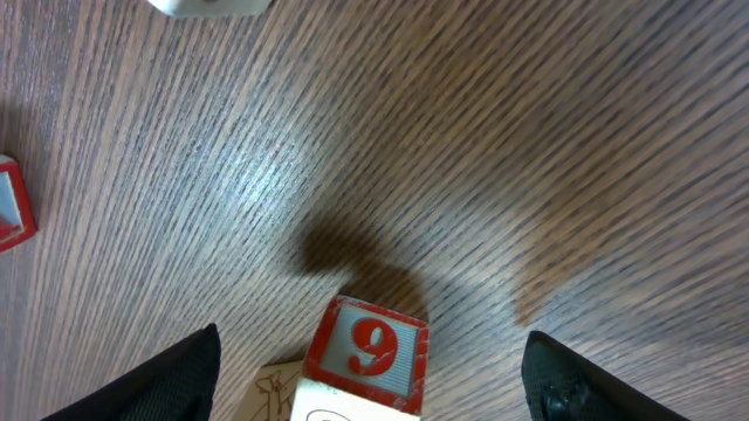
Pointing the TCP at the pale red-edged cube at x=19, y=233 means moving it in the image up.
The left-right offset of the pale red-edged cube at x=19, y=233 with respect to the end effector is 115 mm left.
Counting only the direction the gripper points, the pale red-edged cube at x=19, y=233 is ahead of the jaw tips by 36 mm.
